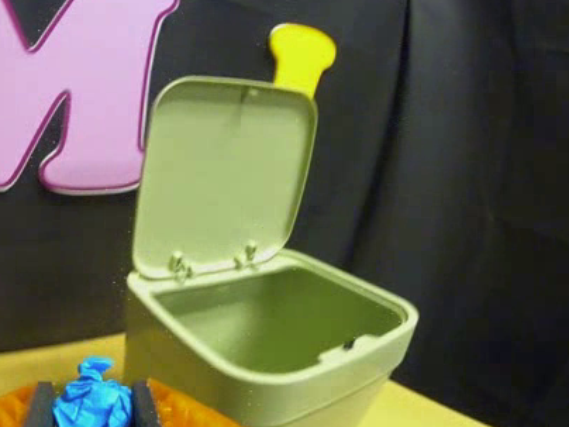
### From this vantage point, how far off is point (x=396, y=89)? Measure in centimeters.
~93.3 cm

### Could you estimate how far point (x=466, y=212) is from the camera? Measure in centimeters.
~92.4 cm

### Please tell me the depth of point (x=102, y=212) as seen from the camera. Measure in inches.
~20.5 in

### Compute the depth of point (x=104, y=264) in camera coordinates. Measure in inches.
~22.3 in

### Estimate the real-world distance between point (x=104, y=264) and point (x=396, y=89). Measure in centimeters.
~71.8 cm

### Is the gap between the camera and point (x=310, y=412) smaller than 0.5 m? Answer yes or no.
yes

